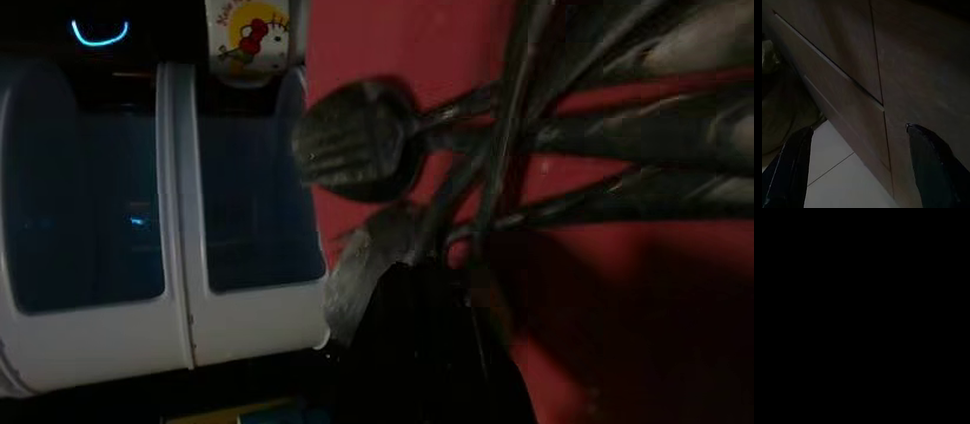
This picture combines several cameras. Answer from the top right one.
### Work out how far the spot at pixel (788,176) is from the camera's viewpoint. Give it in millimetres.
Approx. 71 millimetres

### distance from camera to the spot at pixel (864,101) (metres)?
Approx. 0.394 metres

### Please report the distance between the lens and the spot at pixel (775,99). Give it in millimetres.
Approx. 837 millimetres

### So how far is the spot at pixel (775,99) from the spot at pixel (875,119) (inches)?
Approx. 22.5 inches

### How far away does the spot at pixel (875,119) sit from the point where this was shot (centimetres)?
Approx. 40.0 centimetres

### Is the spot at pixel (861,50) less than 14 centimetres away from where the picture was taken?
No

